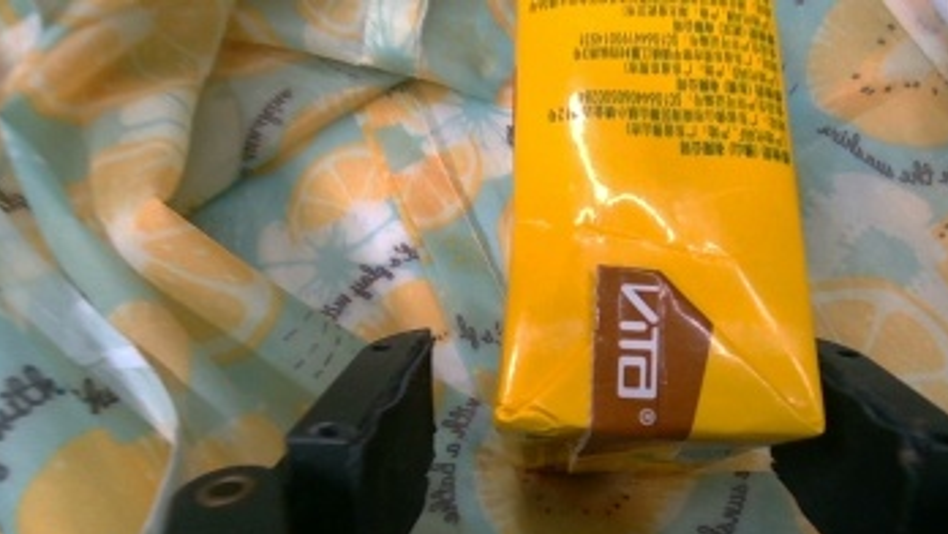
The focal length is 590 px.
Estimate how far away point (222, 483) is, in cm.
6.3
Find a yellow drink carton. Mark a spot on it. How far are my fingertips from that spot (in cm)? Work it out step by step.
Where the fingertips would meet: at (593, 361), depth ≈ 11.2 cm
Yellow drink carton: at (652, 205), depth ≈ 7.8 cm
Forward = object depth − fingertip depth = 7.8 − 11.2 = -3.4 cm
Right of the fingertips ≈ 0.5 cm
Down from the fingertips ≈ -2.3 cm
Total distance = √(forward² + right² + down²) = √((-3.4)² + 0.5² + (-2.3)²) = 4.1 cm
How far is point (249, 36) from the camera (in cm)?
14.6
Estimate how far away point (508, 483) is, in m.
0.13
